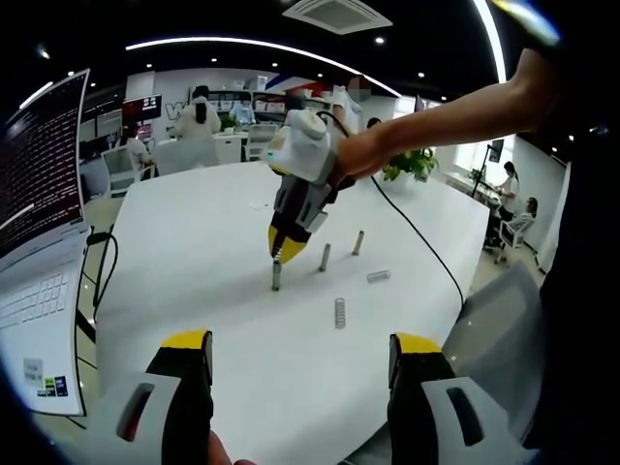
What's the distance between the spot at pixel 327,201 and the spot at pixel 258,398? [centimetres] It comes to 26.1 centimetres.
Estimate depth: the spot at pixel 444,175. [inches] The depth is 111.4 inches.
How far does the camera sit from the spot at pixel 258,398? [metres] Maybe 0.186 metres.
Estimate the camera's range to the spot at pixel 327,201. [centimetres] 25.6 centimetres, roughly.
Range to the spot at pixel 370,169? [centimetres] It's roughly 26.2 centimetres from the lens.
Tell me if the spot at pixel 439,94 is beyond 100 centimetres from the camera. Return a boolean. True
